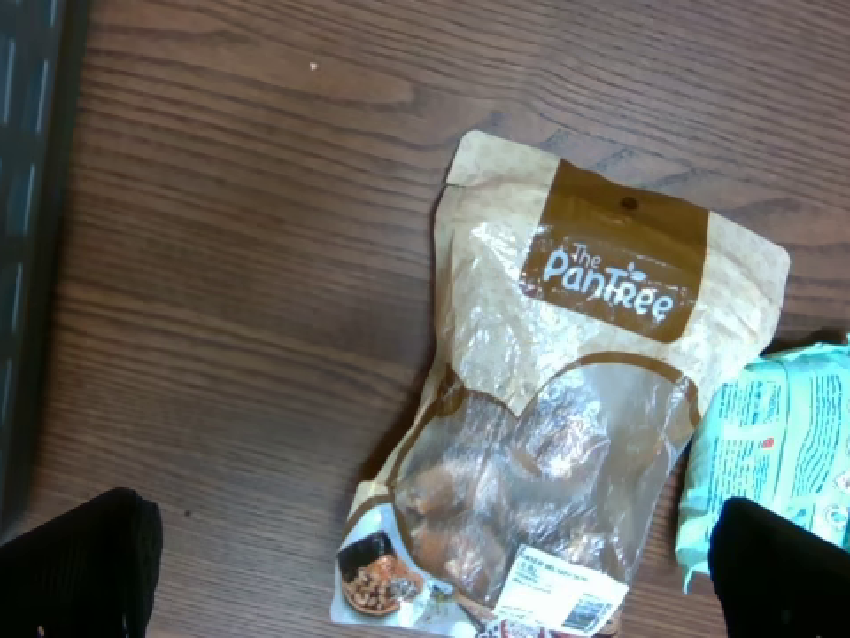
1. Starting from the middle of the photo, should the arm slide left or right to touch the tan-and-brown snack pouch? Answer in JSON.
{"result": "right"}
2. If each object's y is its pixel distance from the top edge of the image, which is nearer zero, the teal packet at x=778, y=436 or the tan-and-brown snack pouch? Answer in JSON.
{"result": "the tan-and-brown snack pouch"}
3. Mirror this picture across its vertical midline: is the tan-and-brown snack pouch now left or right of centre? Answer in JSON.
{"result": "left"}
4. Which way should the wrist camera pan, right or left, to bring the teal packet at x=778, y=436 to the middle of the image? Answer in JSON.
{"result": "right"}
